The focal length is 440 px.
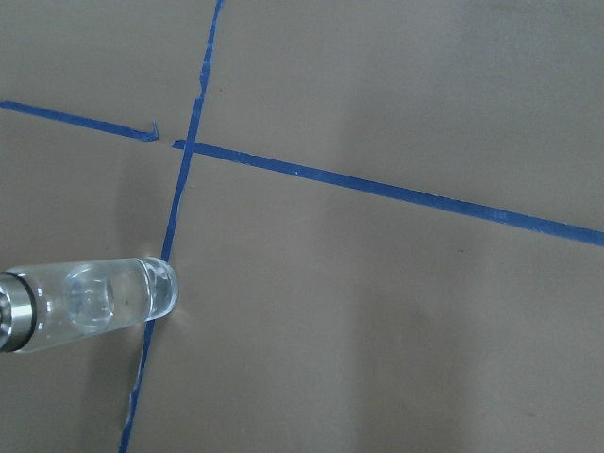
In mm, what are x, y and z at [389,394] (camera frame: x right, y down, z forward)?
(71, 139, 359)

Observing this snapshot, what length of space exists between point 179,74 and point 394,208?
9.59 inches

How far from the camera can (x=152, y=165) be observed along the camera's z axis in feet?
1.417

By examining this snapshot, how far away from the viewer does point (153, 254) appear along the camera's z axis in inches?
17.02

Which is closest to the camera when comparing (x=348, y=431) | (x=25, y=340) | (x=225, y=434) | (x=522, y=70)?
(x=25, y=340)

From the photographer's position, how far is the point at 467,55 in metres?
0.338

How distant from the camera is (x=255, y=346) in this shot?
398 mm

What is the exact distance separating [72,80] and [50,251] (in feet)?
0.609

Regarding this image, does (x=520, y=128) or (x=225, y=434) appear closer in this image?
(x=520, y=128)

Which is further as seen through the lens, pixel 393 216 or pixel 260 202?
pixel 260 202

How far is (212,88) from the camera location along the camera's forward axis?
1.345ft

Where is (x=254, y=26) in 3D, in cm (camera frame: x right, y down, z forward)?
(-4.4, -18.0, 39.6)

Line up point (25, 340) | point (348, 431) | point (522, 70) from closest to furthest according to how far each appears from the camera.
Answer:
point (25, 340) < point (522, 70) < point (348, 431)

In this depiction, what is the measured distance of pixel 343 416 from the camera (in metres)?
0.372

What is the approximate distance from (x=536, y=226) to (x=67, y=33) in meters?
0.495

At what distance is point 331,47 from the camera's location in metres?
0.373

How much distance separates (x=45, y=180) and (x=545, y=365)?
1.672 ft

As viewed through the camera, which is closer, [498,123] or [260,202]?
[498,123]

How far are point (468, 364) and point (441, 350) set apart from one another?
0.022 m

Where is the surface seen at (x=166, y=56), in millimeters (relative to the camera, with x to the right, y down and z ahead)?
(-133, -165, 426)

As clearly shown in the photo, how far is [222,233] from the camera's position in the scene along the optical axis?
16.05 inches

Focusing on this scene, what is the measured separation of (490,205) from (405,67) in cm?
12.9

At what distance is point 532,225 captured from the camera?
32.5 centimetres
